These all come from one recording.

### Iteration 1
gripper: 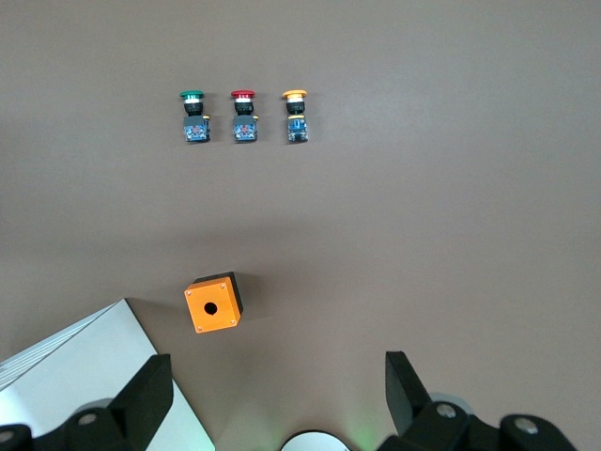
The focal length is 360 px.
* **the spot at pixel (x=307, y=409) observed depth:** 70.3 centimetres
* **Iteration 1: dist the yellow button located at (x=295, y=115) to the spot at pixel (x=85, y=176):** 38.4 centimetres
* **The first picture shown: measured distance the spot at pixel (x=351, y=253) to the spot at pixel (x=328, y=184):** 12.8 centimetres

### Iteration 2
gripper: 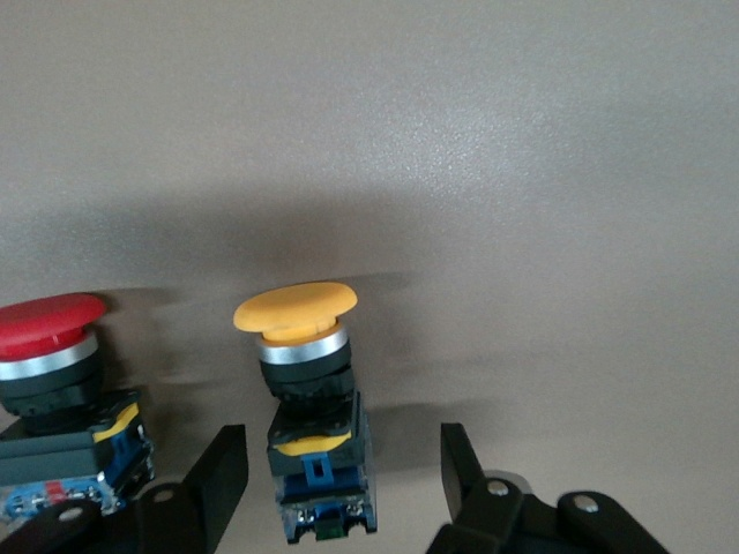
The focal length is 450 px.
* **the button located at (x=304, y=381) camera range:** 14.4 centimetres
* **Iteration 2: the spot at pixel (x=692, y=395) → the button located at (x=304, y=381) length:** 15.3 centimetres
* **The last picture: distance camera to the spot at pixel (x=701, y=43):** 15.2 centimetres
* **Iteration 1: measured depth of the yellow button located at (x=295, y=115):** 58.2 centimetres
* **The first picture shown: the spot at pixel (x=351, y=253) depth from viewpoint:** 64.4 centimetres
